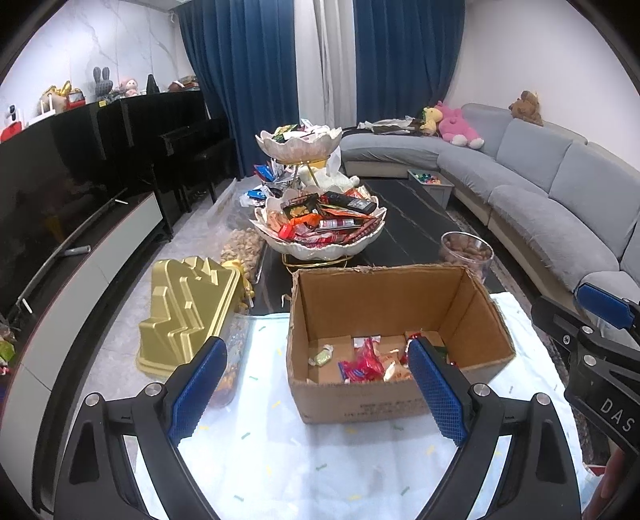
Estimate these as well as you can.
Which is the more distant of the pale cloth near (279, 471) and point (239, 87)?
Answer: point (239, 87)
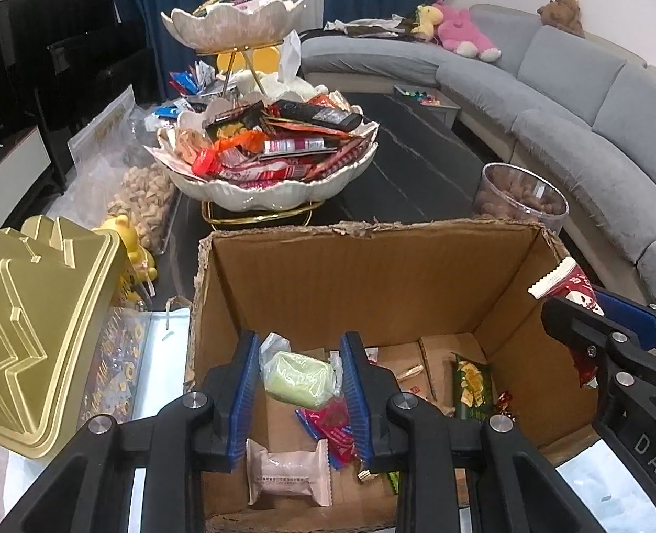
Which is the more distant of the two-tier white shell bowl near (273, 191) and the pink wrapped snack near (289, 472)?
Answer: two-tier white shell bowl
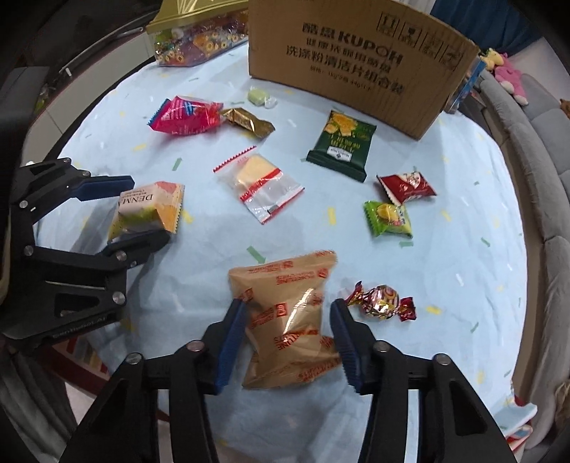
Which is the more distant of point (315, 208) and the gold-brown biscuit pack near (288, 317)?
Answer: point (315, 208)
